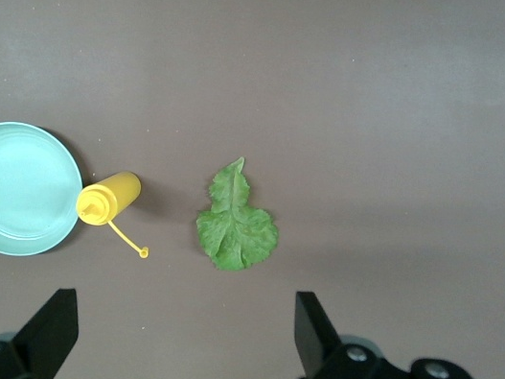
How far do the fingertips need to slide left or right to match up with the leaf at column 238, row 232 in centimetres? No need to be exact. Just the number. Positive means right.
5
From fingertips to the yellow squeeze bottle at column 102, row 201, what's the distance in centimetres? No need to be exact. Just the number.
27
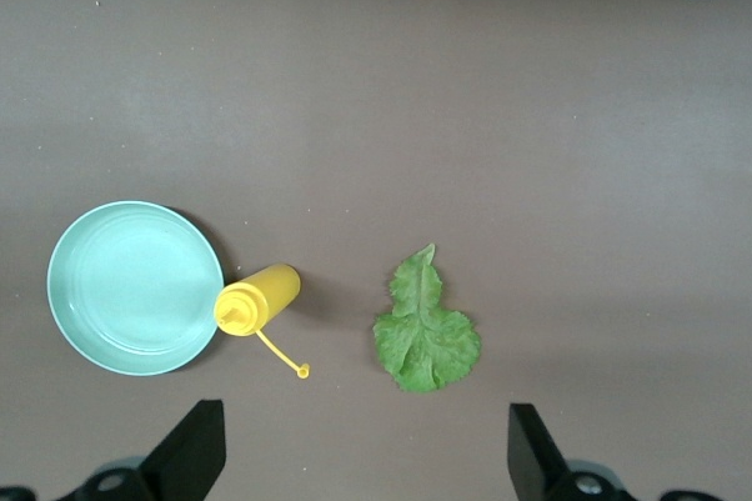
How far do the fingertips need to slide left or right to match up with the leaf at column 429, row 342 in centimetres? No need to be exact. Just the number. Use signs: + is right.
4
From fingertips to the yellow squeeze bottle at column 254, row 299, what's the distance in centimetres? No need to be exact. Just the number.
27
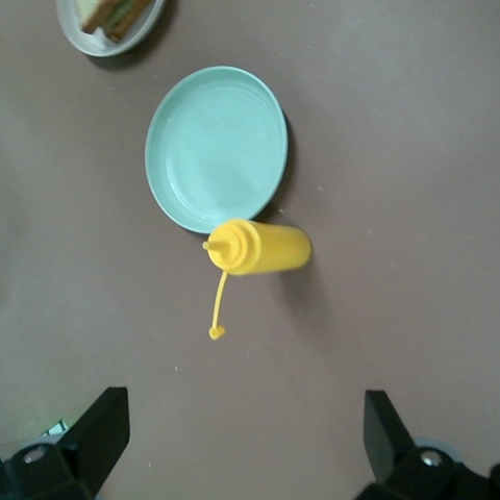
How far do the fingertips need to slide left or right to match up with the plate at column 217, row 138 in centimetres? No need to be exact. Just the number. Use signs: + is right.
-6
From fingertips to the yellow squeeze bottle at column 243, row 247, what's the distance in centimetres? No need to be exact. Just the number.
17
